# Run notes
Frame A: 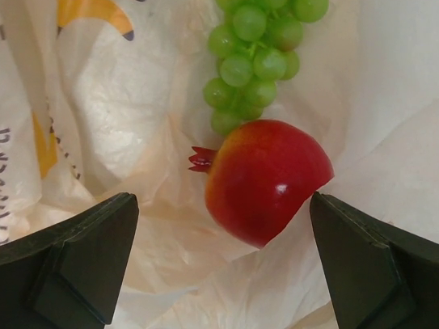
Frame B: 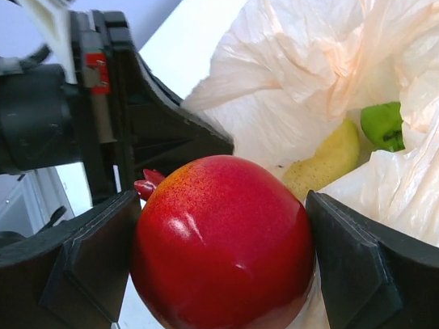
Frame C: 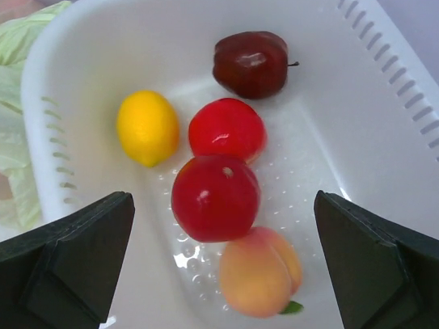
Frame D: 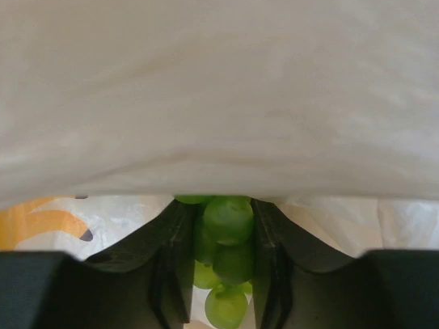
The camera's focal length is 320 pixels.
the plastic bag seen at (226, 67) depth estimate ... 0.137 m
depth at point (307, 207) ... 0.150 m
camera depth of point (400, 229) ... 0.152 m
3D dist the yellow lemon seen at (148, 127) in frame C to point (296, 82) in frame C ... 0.183 m
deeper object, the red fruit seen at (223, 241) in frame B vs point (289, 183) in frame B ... point (289, 183) in frame B
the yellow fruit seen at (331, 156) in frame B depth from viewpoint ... 0.269 m
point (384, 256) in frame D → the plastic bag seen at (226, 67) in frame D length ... 0.117 m
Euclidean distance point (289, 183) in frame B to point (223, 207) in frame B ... 0.185 m
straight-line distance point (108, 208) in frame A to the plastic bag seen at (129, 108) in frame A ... 0.099 m
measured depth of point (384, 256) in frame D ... 0.033 m
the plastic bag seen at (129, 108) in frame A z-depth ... 0.202 m
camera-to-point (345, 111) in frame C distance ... 0.322 m
